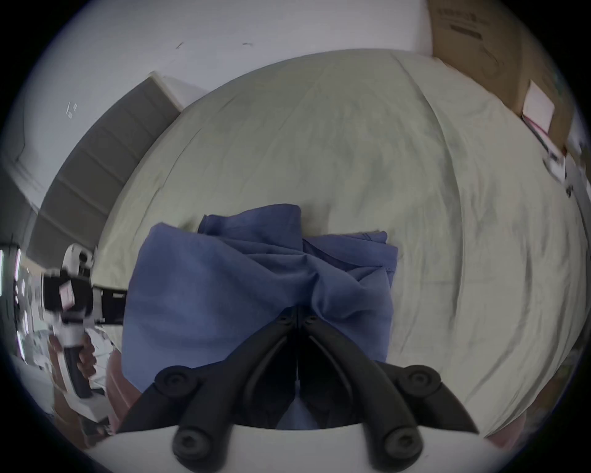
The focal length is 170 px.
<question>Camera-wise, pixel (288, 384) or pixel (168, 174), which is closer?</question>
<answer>pixel (288, 384)</answer>
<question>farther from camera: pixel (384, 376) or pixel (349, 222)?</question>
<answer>pixel (349, 222)</answer>
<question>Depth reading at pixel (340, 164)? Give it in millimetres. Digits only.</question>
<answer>156</answer>
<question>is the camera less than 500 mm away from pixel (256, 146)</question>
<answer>Yes</answer>
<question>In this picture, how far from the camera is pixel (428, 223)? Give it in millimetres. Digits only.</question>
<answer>110</answer>
